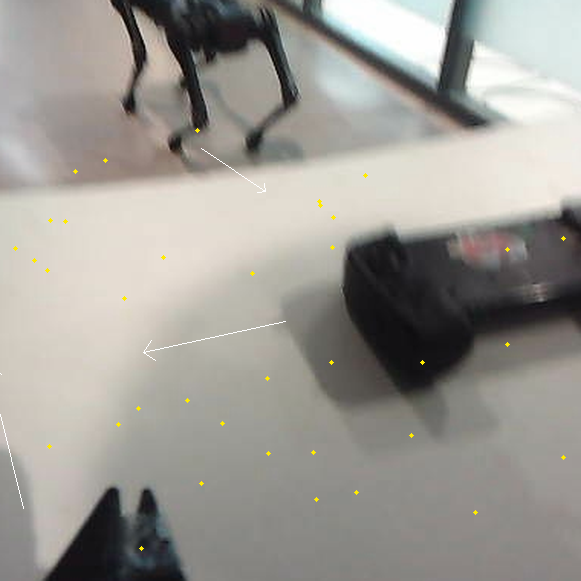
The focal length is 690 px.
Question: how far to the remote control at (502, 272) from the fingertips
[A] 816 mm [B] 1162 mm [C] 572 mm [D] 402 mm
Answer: [D]

